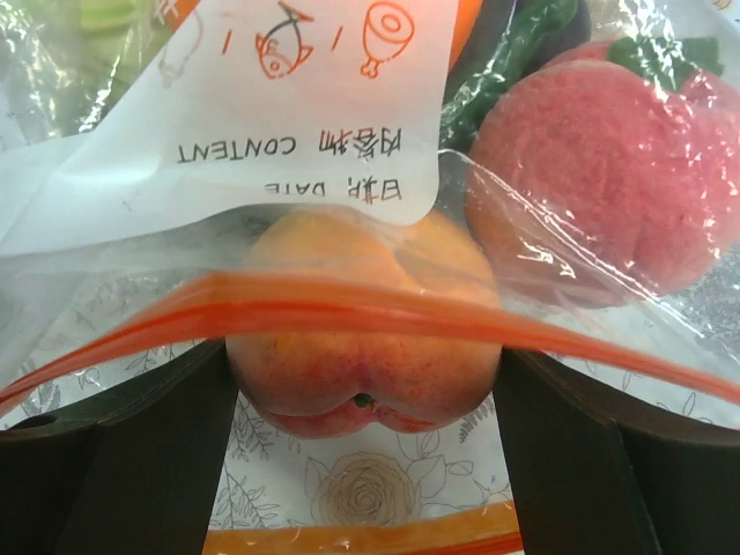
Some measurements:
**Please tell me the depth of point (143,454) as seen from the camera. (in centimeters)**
8.4 centimeters

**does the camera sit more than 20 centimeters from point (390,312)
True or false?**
False

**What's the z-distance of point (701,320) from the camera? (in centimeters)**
19.2 centimeters

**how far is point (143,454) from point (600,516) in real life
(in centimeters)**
8.3 centimeters

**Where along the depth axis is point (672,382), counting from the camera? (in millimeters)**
186 millimeters

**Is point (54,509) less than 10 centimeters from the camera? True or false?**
True

